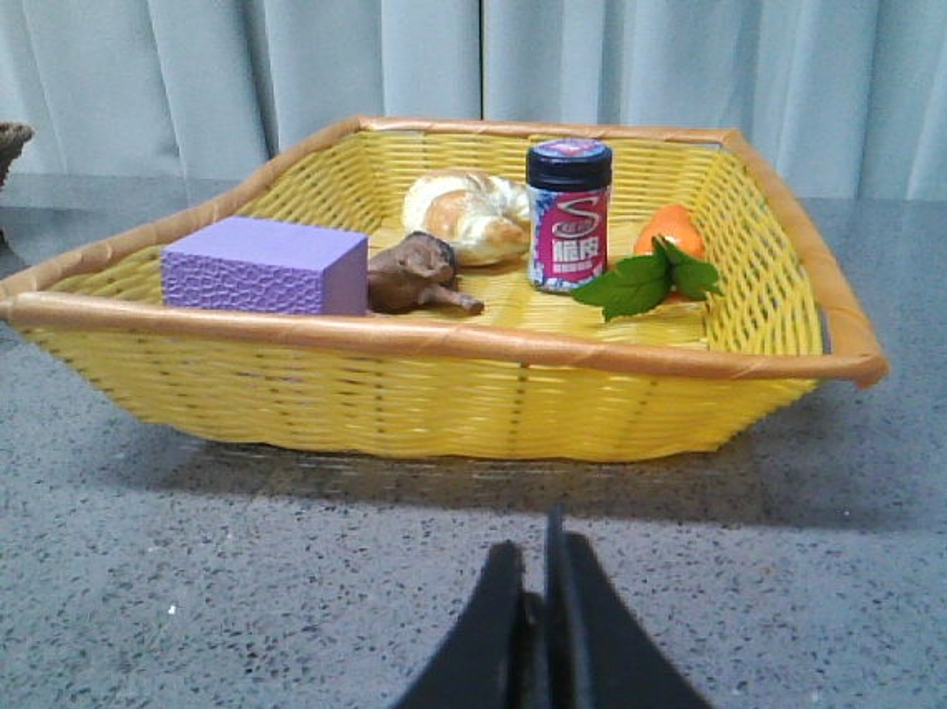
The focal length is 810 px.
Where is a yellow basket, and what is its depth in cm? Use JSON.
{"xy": [433, 388], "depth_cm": 26.1}
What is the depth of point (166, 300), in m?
0.30
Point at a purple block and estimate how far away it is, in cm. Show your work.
Location: (267, 264)
Opposite edges: (161, 259), (366, 270)
Size in pixels = √((366 - 161)² + (270 - 259)²) = 205 px
Actual size ≈ 7.7 cm
Distance from the camera = focal length × actual size / size in pixels = 810 × 7.7 / 205 = 30.4 cm
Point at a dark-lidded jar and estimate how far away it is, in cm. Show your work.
Location: (571, 192)
Opposite edges: (568, 138), (568, 290)
Size in pixels = 290 - 138 = 152 px
Actual size ≈ 8.4 cm
Distance from the camera = focal length × actual size / size in pixels = 810 × 8.4 / 152 = 44.8 cm
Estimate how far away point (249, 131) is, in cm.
75.1
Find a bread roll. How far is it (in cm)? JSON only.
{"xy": [466, 217], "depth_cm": 48.0}
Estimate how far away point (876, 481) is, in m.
0.31
